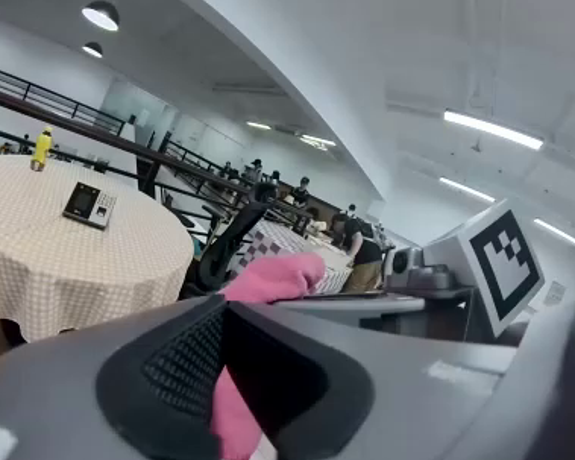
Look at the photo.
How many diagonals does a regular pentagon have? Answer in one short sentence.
A regular pentagon has five diagonals.
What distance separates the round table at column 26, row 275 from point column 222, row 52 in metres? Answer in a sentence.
The 3D distance between the round table at column 26, row 275 and point column 222, row 52 comes to 6.16 m.
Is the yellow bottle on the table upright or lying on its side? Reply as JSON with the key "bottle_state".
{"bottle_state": "upright"}
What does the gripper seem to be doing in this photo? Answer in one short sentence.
It seems to be gripping or handling a soft pink item.
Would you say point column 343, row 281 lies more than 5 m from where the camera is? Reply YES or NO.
NO
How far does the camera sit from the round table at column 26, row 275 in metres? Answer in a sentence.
The distance from the camera to the round table at column 26, row 275 is 0.32 m.
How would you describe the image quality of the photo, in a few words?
Slightly blurry, with wide-angle distortion
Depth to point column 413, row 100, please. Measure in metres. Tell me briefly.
The depth of point column 413, row 100 is 3.88 m.
